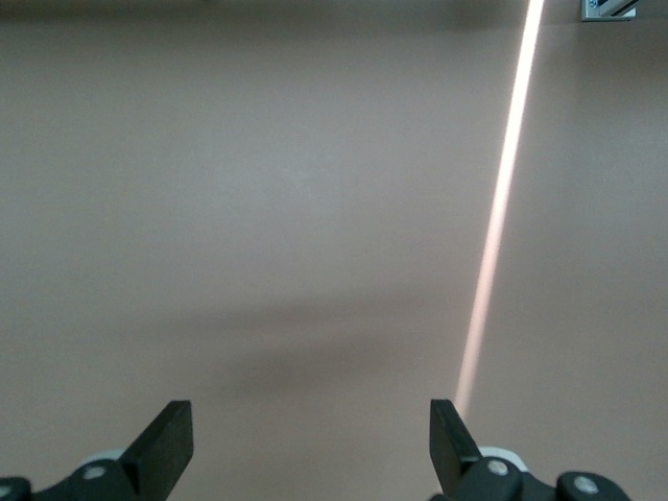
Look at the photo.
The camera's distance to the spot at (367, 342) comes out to sixty centimetres.
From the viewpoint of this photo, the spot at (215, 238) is fifty-seven centimetres away.
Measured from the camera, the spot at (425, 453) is sixty-two centimetres away.
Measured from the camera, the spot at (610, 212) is sixty-three centimetres away.
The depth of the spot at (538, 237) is sixty-two centimetres.
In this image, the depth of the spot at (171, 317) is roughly fifty-seven centimetres.
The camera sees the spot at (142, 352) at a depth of fifty-six centimetres.
